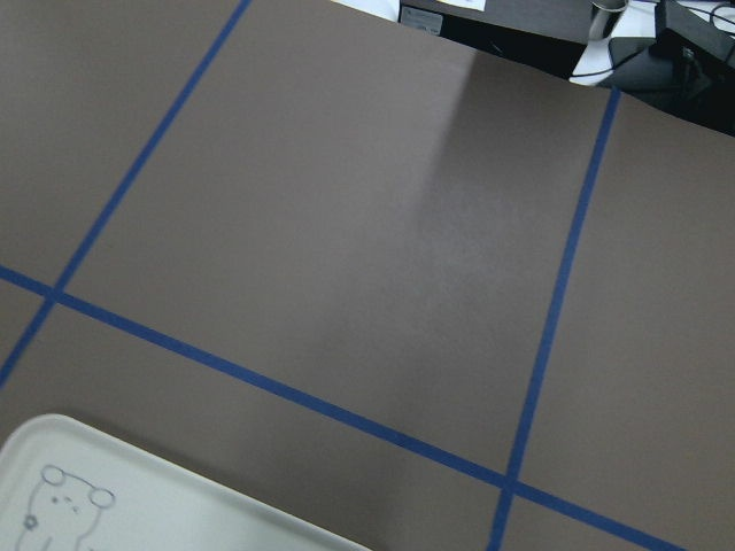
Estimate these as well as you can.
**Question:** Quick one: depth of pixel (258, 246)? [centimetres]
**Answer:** 47.3

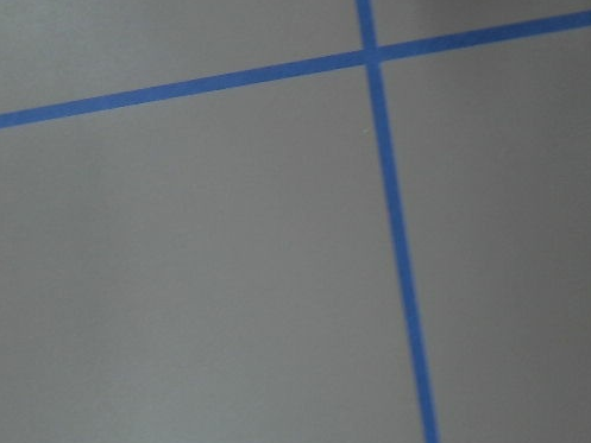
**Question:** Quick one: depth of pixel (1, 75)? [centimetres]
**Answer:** 41.6

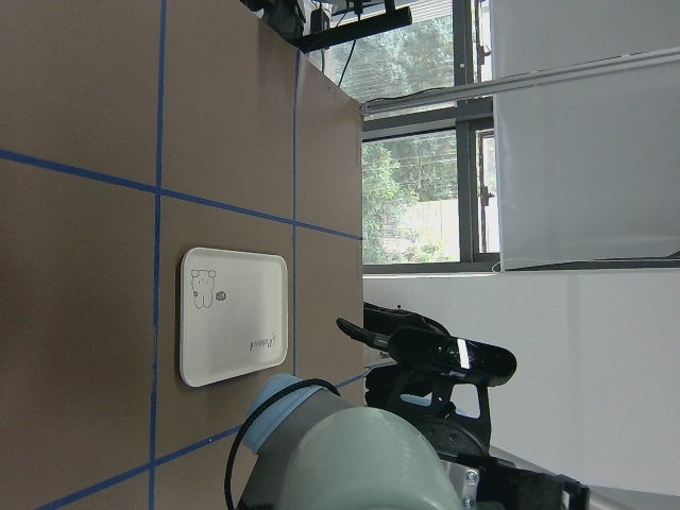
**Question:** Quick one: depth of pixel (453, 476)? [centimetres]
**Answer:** 27.2

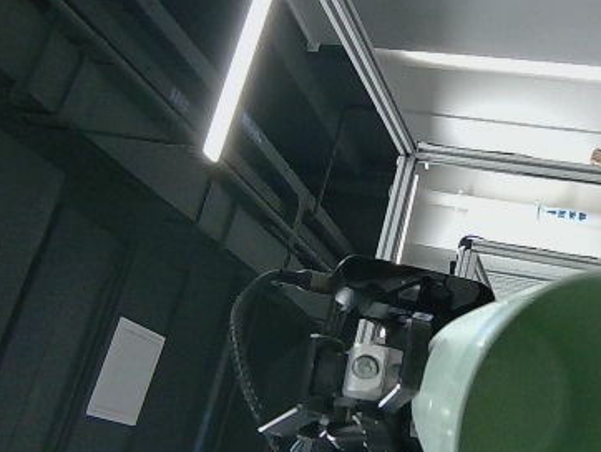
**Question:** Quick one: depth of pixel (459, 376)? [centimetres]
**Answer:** 19.9

